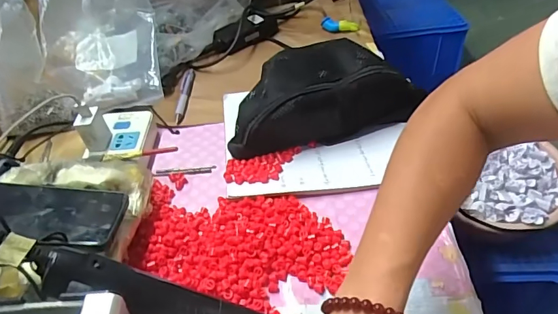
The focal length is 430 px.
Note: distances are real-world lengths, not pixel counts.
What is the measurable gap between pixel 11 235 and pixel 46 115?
0.416 metres

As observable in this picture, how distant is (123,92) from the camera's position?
67.6 centimetres

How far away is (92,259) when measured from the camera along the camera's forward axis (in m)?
0.338

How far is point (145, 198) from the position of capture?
49.6 centimetres

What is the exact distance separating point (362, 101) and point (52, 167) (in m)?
0.388

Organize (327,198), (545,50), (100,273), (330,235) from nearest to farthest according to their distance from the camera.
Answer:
1. (545,50)
2. (100,273)
3. (330,235)
4. (327,198)

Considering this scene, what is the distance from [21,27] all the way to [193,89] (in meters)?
0.269

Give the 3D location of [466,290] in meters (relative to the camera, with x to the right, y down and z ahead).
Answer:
(0.187, 0.133, 0.430)

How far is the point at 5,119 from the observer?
668 millimetres

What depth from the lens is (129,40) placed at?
0.751 metres

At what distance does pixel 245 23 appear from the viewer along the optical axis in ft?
2.859

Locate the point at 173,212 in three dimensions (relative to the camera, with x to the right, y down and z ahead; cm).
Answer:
(-12.9, 6.7, 52.4)

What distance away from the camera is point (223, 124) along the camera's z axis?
661mm

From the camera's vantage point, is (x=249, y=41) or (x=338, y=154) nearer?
(x=338, y=154)

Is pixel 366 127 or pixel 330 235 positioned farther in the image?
pixel 366 127

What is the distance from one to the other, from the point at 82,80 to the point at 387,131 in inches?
19.97

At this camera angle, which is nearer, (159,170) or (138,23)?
(159,170)

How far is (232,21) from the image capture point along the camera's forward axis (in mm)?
884

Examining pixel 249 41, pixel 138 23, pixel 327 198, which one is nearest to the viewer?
pixel 327 198

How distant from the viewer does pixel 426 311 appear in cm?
41.5

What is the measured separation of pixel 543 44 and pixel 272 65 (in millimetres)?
379

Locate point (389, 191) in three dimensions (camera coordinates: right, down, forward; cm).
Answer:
(8.6, 2.7, 33.4)

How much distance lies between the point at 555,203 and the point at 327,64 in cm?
57.8
